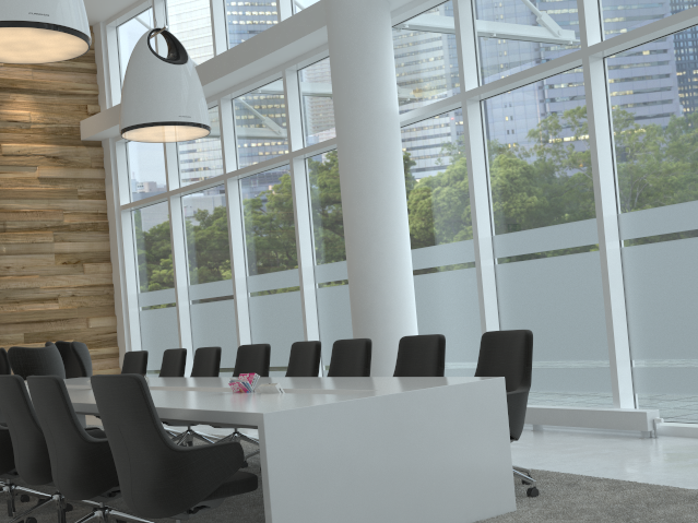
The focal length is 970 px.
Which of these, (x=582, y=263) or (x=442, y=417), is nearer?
(x=442, y=417)

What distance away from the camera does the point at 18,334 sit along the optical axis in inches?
585

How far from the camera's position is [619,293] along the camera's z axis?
7.92 metres

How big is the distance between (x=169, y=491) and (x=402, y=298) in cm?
547

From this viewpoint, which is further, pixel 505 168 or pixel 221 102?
pixel 221 102

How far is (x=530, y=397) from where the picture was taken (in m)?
8.93

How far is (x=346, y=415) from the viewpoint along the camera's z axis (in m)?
4.60

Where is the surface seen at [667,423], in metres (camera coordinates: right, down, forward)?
(2.54, 1.29, 7.54)

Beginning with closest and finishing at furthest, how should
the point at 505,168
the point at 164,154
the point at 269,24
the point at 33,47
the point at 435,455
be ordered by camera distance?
the point at 435,455, the point at 33,47, the point at 505,168, the point at 269,24, the point at 164,154

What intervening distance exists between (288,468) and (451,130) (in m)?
5.96

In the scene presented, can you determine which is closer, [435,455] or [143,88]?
[435,455]

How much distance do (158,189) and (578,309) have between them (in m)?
8.33

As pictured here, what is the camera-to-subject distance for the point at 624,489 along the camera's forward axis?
17.8ft

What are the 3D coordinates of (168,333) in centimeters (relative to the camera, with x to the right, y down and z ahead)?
(-272, 110, 1487)

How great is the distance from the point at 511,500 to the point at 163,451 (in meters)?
1.97

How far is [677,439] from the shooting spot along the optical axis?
7157 millimetres

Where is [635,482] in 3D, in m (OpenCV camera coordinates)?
(1.70, 1.31, 5.62)

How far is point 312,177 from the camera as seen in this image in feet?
38.8

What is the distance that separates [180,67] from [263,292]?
4056 millimetres

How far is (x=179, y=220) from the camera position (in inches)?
568

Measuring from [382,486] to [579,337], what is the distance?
4.16 meters

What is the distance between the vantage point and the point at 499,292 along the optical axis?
30.3 feet

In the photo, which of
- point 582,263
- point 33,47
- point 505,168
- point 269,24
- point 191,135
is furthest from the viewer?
point 269,24
